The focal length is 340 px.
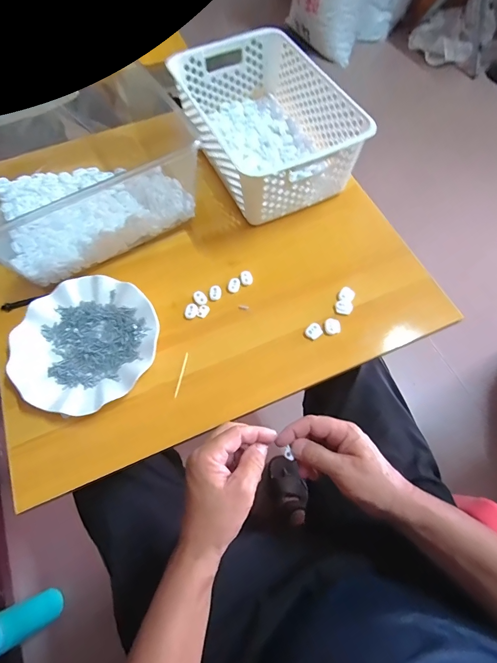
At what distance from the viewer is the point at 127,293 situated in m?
0.472

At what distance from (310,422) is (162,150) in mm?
532

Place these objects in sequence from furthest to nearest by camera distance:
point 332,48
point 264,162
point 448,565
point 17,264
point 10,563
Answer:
point 332,48, point 10,563, point 264,162, point 17,264, point 448,565

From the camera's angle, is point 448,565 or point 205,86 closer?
point 448,565

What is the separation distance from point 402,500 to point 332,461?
0.072 meters

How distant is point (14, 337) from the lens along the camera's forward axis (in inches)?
17.37

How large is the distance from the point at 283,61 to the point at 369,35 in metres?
1.455

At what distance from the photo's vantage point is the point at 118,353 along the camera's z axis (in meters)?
0.441

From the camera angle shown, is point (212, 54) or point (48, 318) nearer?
point (48, 318)

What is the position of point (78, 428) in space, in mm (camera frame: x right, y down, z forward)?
(-204, 117, 411)

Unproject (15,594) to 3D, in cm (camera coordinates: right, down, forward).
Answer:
(-49.9, 56.2, 73.4)

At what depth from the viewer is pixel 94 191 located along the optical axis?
21.70 inches

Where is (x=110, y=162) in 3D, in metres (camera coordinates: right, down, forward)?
(-0.246, -0.301, 0.611)

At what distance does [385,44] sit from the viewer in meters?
1.657

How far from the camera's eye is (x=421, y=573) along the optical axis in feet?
1.190

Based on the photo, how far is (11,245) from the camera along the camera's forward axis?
0.485 metres

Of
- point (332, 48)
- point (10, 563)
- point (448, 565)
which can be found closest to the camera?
point (448, 565)

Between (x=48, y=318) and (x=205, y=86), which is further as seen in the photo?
(x=205, y=86)

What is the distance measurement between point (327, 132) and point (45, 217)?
46.5cm

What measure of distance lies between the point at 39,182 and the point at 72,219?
4.49 inches

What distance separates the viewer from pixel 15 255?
46.5cm

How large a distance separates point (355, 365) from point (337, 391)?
64mm

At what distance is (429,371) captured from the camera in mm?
907
